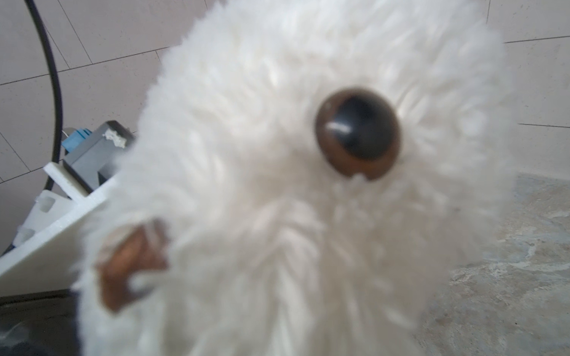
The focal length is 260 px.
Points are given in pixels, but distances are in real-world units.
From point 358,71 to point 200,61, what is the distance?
0.127 ft

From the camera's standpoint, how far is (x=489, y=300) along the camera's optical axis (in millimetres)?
262

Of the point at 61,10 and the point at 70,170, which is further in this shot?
the point at 61,10

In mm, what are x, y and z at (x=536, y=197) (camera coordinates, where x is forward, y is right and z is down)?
(370, 391, 28)

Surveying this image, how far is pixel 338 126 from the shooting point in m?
0.06

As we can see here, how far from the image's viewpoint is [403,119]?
2.36 inches

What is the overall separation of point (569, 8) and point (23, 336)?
601 millimetres

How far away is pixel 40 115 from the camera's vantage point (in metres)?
0.51

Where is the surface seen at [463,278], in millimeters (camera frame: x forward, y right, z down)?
(291, 219, 114)

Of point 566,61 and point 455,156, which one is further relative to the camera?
point 566,61

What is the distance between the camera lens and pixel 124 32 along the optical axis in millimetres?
563

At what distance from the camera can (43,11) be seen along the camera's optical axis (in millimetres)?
492

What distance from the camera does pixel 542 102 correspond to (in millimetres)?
394

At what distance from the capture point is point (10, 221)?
1.647 ft

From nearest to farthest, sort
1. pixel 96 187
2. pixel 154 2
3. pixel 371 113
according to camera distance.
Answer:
pixel 371 113 → pixel 96 187 → pixel 154 2

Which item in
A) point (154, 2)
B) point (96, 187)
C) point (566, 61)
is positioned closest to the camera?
point (96, 187)

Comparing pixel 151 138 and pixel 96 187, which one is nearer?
pixel 151 138

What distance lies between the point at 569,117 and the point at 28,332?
0.62 m

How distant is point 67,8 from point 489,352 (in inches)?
30.71

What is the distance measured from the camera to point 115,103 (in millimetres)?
571

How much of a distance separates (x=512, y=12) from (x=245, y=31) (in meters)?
0.52

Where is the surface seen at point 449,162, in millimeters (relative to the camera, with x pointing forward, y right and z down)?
(62, 42, -3)

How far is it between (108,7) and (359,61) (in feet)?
2.16
